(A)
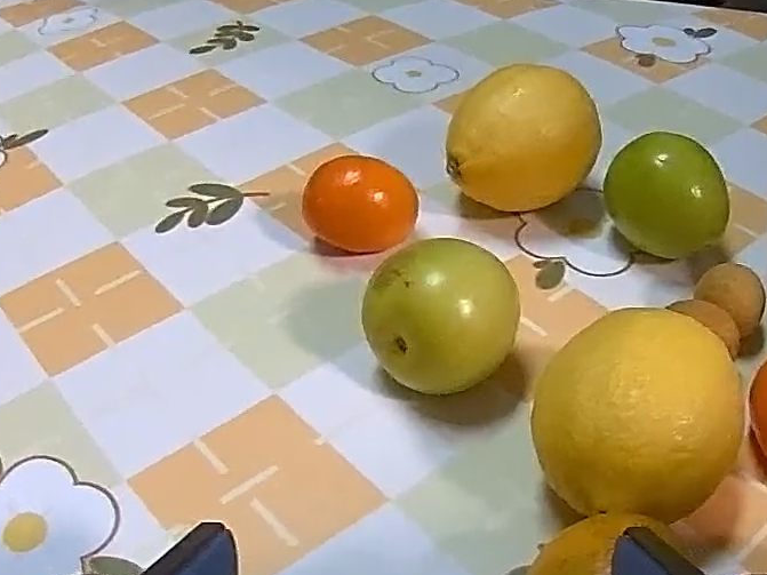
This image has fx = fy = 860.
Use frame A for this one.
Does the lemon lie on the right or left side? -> right
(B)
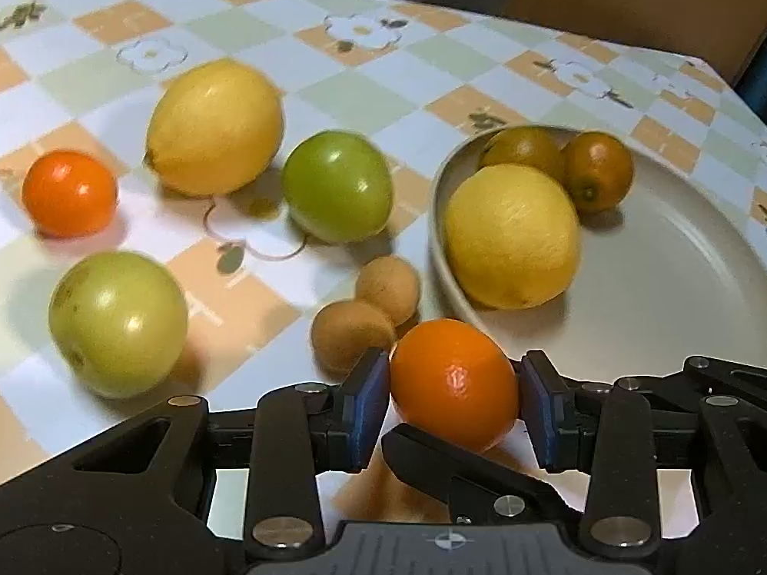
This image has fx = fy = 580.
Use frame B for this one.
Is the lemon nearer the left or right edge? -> right
